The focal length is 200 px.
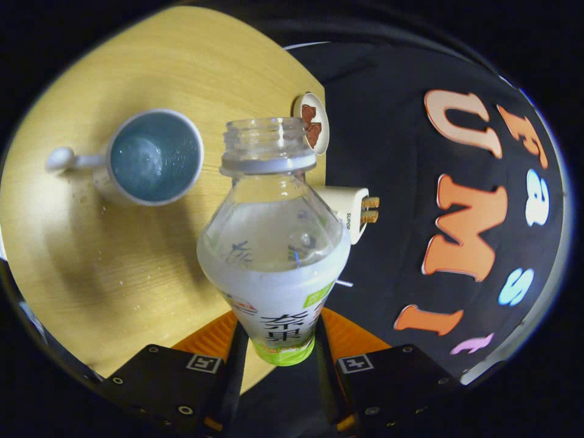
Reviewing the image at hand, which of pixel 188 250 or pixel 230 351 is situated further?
pixel 188 250

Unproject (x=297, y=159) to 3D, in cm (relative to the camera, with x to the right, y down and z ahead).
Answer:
(0.2, -2.3, 6.5)

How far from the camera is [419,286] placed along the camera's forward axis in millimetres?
547

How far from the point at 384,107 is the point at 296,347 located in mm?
826

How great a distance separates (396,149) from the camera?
58.1 centimetres

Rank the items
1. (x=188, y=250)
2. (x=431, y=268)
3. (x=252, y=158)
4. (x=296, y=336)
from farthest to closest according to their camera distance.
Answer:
(x=431, y=268)
(x=188, y=250)
(x=296, y=336)
(x=252, y=158)

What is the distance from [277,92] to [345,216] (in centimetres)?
38.2

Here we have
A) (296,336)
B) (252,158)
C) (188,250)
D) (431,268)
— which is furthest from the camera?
(431,268)

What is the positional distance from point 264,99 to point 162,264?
43.0 centimetres

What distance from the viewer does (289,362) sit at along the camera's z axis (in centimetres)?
12.6

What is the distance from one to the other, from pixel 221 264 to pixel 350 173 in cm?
68.1

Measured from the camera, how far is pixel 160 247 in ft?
0.783

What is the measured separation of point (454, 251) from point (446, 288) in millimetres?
148

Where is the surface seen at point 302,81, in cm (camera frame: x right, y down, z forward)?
(3.8, -48.6, 47.0)

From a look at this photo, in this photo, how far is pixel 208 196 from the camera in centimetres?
31.0

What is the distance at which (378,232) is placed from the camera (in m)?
0.628

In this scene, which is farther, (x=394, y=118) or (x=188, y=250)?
(x=394, y=118)

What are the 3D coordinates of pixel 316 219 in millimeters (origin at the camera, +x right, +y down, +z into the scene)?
(9, 0, 74)

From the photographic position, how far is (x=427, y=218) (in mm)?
539

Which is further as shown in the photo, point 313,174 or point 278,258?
point 313,174

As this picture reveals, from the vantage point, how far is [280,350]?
108 mm

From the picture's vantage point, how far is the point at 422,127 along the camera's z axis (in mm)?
516

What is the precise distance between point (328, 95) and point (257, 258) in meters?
0.896
